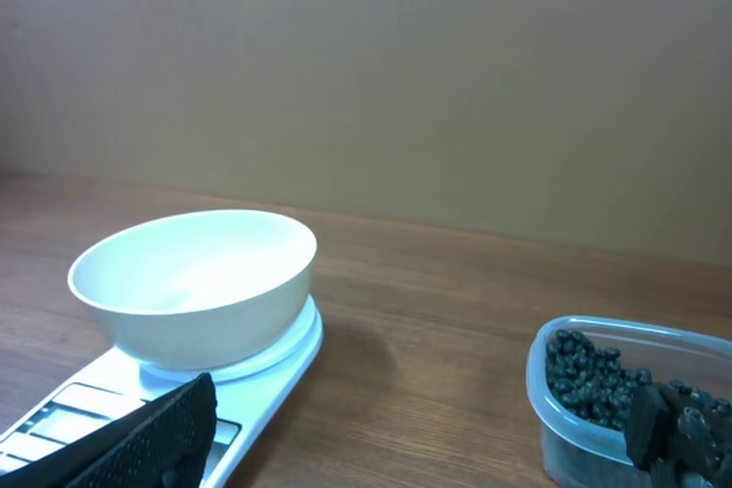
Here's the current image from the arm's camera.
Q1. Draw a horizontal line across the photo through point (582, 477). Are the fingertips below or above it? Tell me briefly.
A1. In the photo, the fingertips are above point (582, 477).

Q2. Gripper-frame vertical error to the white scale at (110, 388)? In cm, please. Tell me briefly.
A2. Go 15.0 cm down.

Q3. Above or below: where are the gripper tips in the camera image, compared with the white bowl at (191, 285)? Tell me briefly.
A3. The gripper tips appear below the white bowl at (191, 285) in the camera image.

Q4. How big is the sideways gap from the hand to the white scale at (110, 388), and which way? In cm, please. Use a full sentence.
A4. Centering the tool tip on the white scale at (110, 388) calls for a sideways translation of 22.7 cm left.

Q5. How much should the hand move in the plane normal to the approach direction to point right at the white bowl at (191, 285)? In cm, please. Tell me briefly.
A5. It's 21.5 cm left and 12.6 cm down.

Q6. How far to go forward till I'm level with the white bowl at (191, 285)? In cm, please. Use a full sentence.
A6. Measured along the approach axis, the fingertips are short of the white bowl at (191, 285) by 26.7 cm.

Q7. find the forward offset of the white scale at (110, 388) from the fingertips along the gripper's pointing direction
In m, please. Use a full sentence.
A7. The gripper's remaining advance to be level with the white scale at (110, 388) is 0.164 m.

